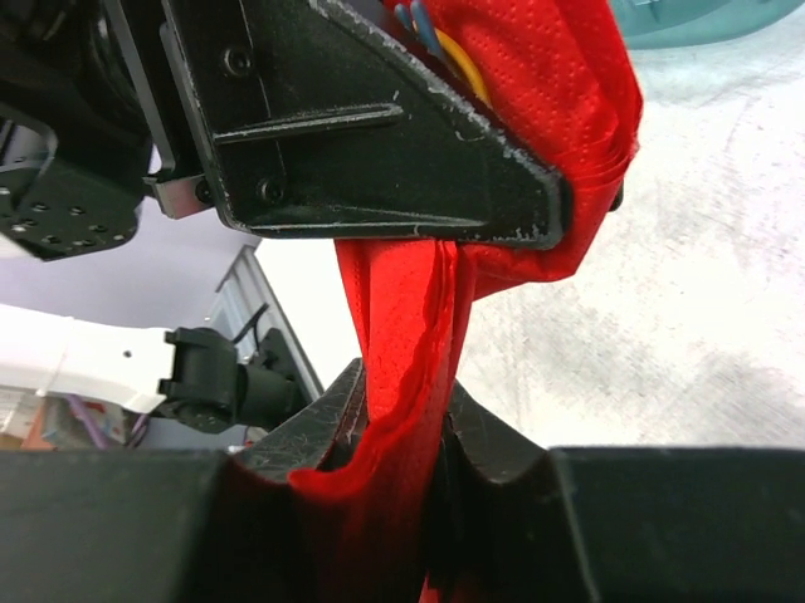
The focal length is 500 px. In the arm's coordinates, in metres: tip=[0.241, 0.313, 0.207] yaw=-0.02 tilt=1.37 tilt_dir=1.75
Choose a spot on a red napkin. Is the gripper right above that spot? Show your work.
Red napkin: at (551, 59)
Going straight down, the gripper lands at: (648, 437)
Gap right in the image ≈ 0.082 m (measured in the arm's xy plane; from this camera angle, the point appears left of the landing spot)
Gap up in the image ≈ 0.020 m
Image right, in the arm's axes = (cos(yaw), sin(yaw)) = (cos(-0.02), sin(-0.02)) = (1.000, -0.020)
Image up, in the arm's axes = (-sin(yaw), cos(yaw)) = (0.020, 1.000)
Move = gap right · image right + gap up · image up = 0.082 · (1.000, -0.020) + 0.020 · (0.020, 1.000) = (0.082, 0.018) m
New position = tip + move = (0.241, 0.313) + (0.082, 0.018) = (0.323, 0.331) m
Distance to move = √(0.082² + 0.018²) = 0.084 m
Lined up (within 0.02 m)? 0.084 ≥ 0.02, so no
